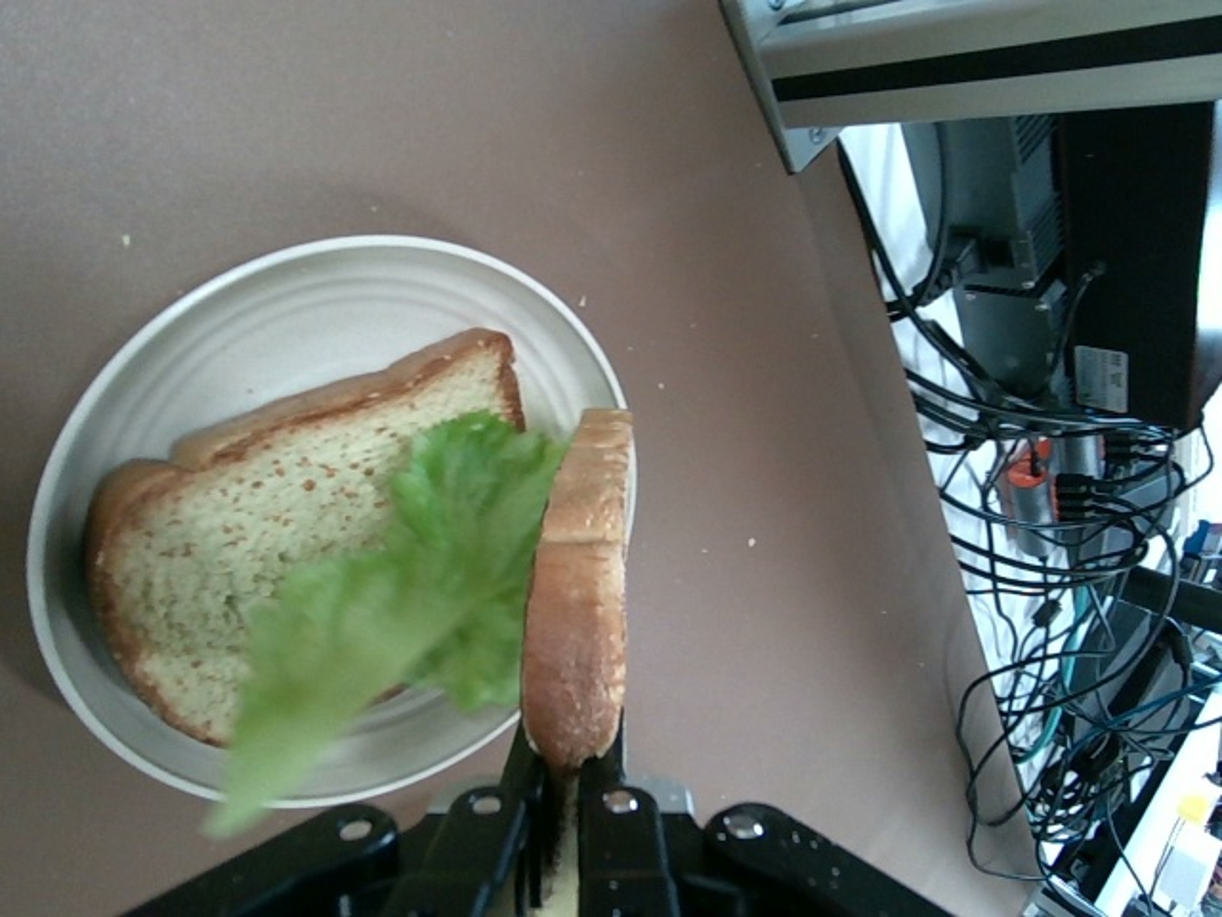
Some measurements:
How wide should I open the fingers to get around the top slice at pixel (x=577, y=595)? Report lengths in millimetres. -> approximately 17 millimetres
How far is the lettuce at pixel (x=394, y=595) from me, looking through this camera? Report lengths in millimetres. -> approximately 224 millimetres
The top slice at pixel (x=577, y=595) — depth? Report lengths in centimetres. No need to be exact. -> approximately 14 centimetres
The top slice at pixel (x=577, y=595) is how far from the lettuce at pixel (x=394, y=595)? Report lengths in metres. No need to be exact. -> approximately 0.11 metres
